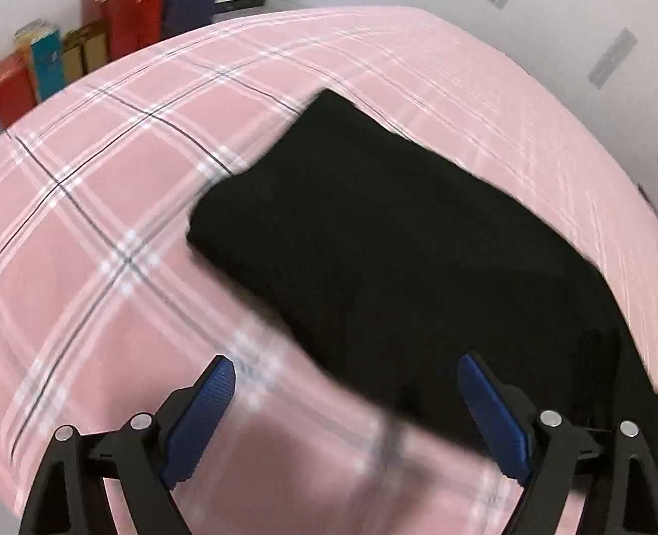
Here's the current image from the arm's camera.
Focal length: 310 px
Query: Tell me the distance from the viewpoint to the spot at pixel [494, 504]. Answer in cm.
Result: 12.7 cm.
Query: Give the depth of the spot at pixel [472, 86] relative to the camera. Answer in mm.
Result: Roughly 434 mm.
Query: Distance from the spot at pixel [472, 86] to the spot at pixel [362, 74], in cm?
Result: Close to 26.7 cm.
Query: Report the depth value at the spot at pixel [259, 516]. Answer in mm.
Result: I'd estimate 102 mm.
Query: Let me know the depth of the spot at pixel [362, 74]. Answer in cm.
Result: Estimated at 30.6 cm.
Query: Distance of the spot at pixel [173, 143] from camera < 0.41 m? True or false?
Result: true
